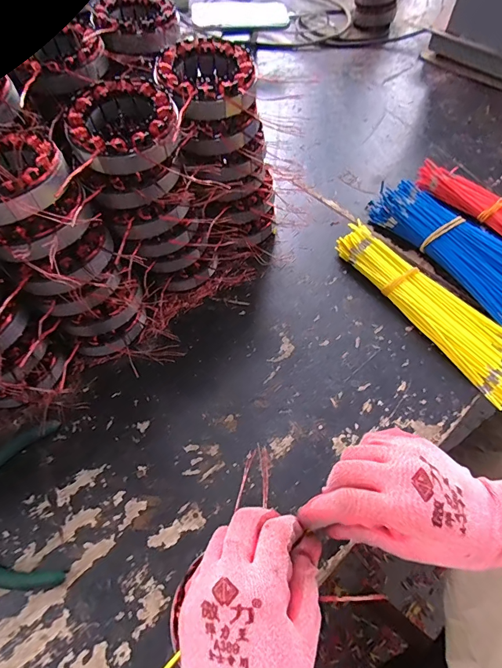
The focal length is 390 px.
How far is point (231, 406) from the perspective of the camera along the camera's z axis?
0.37m

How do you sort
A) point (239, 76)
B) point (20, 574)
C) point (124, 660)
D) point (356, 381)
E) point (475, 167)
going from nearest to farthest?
1. point (124, 660)
2. point (20, 574)
3. point (239, 76)
4. point (356, 381)
5. point (475, 167)

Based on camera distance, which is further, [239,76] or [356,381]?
[356,381]

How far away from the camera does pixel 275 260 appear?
475 mm

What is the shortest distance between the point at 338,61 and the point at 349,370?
2.136 feet

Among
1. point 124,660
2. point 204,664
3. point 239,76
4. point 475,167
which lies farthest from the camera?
point 475,167

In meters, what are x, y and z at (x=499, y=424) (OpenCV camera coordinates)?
(0.315, 0.115, 0.495)

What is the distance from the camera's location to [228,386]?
0.39 metres

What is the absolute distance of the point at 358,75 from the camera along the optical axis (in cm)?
71.1

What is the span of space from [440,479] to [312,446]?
12.3 centimetres

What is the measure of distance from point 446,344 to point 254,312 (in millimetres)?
200

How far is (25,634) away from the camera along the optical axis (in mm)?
280

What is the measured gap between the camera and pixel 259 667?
202mm

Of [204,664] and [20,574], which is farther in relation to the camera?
[20,574]

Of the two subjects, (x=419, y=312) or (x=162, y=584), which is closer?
(x=162, y=584)

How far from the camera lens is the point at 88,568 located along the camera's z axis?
303mm

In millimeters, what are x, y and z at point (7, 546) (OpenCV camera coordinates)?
(-195, 170, 314)

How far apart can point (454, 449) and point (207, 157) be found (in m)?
0.48

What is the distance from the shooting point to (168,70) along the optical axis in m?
0.33

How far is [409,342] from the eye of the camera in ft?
1.33

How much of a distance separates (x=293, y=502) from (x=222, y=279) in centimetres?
25.1

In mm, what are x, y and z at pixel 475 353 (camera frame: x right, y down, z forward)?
(219, 19, 382)

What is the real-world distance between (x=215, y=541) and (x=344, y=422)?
163mm
